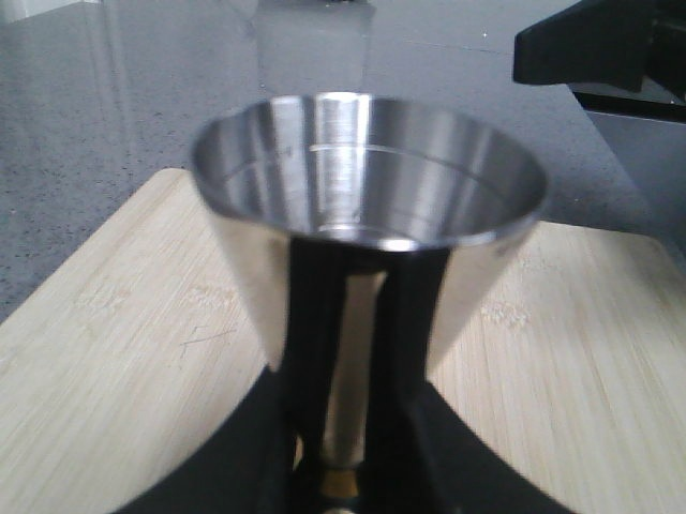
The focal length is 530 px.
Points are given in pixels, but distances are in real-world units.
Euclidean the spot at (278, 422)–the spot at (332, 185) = 41 mm
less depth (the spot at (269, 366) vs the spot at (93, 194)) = the spot at (269, 366)
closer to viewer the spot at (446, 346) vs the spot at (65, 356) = the spot at (446, 346)
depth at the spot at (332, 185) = 94 mm
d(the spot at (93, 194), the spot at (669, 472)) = 299 mm
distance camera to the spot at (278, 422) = 77 mm
